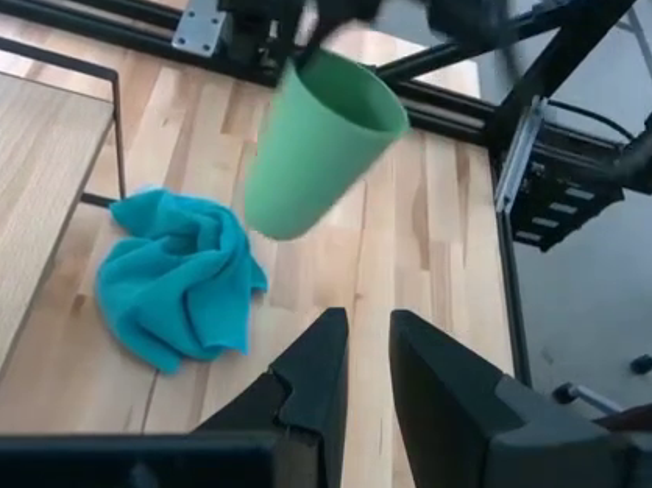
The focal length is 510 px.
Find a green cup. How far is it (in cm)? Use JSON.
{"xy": [314, 144], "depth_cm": 30.6}
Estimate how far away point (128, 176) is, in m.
0.53
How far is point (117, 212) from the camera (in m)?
0.49
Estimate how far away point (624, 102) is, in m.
2.51
